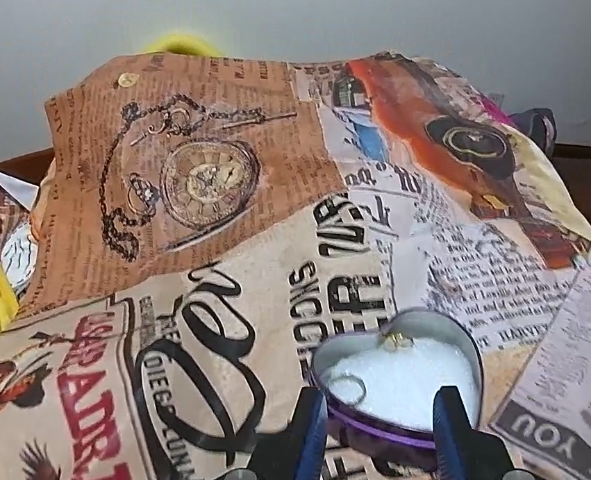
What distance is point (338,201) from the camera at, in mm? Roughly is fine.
Approximately 403 millimetres.
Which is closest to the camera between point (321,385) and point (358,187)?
Point (321,385) sits closer.
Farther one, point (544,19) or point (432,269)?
Point (544,19) is the more distant one.
